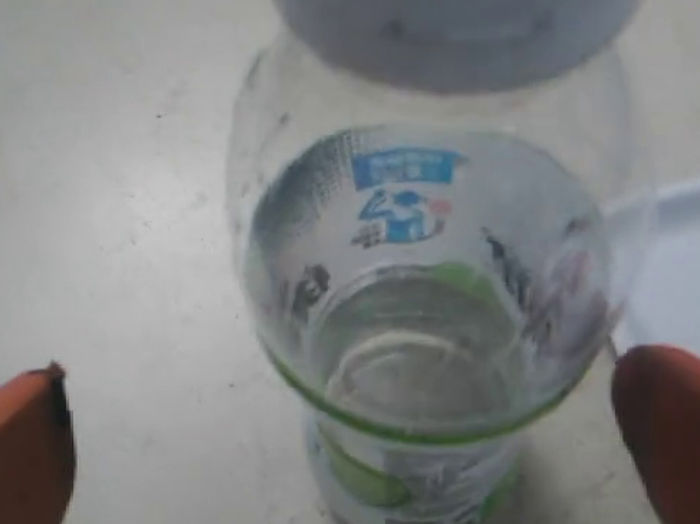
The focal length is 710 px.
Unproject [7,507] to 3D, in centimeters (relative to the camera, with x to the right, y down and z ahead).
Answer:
(-3.9, 2.8, 8.4)

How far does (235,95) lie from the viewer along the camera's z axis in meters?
0.337

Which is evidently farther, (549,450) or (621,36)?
(621,36)

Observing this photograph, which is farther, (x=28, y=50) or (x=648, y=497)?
(x=28, y=50)

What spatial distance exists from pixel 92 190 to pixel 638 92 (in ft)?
0.826

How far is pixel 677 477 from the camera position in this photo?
0.090m

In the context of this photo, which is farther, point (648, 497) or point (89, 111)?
point (89, 111)

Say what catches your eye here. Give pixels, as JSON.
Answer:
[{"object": "water bottle", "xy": [430, 338]}]

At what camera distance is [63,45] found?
36.3 cm

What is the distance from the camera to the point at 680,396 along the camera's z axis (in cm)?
9.4

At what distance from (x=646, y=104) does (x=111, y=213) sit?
0.244 meters

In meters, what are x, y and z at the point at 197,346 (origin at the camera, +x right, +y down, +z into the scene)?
(-0.058, 0.032, 0.273)

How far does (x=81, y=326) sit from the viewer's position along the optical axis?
281 millimetres

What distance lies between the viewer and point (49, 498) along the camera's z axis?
94 millimetres

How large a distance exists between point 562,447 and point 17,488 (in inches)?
7.84

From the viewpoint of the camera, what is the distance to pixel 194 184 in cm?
31.3

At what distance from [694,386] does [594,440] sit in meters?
0.024

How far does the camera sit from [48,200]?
1.027 feet
